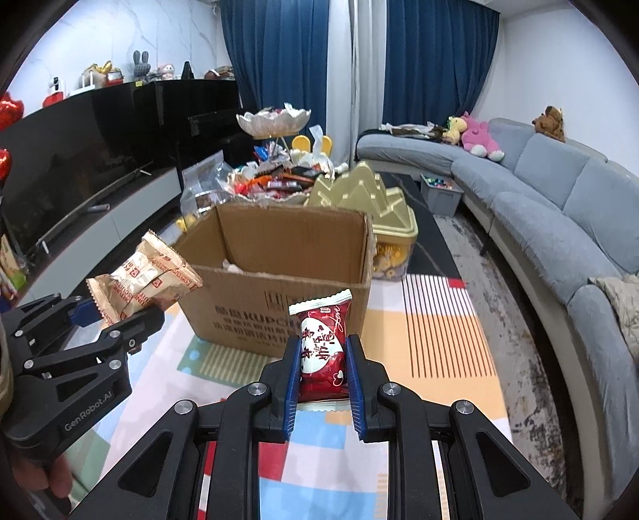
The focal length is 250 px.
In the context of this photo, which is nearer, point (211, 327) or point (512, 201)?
point (211, 327)

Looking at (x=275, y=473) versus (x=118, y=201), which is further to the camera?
(x=118, y=201)

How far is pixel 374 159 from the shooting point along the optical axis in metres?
1.712

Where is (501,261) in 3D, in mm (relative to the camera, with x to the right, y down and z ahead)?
(1036, -85, 1160)

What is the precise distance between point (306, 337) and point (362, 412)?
5.2cm

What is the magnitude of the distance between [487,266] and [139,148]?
94.88 inches

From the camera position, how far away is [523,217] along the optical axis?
29.39 inches

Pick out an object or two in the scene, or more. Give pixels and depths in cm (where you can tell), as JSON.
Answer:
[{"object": "gold packet", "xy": [148, 279], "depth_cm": 13.4}, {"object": "gold mountain-shaped tin", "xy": [368, 199], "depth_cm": 37.3}, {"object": "black TV cabinet", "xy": [80, 167]}, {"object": "grey sofa", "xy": [559, 207]}, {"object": "small red snack packet", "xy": [322, 352], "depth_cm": 10.7}, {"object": "cardboard box", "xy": [256, 308], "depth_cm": 25.4}]

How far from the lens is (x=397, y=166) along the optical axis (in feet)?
5.552

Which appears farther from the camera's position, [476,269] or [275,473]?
[476,269]

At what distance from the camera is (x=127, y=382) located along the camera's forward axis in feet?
0.265

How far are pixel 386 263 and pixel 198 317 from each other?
312mm

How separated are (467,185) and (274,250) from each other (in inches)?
56.49

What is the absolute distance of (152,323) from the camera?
13.2cm

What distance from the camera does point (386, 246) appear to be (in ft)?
1.306

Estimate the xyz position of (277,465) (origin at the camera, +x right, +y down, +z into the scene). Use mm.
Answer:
(-49, 205, 205)

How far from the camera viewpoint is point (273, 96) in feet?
6.611

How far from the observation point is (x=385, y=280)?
442mm
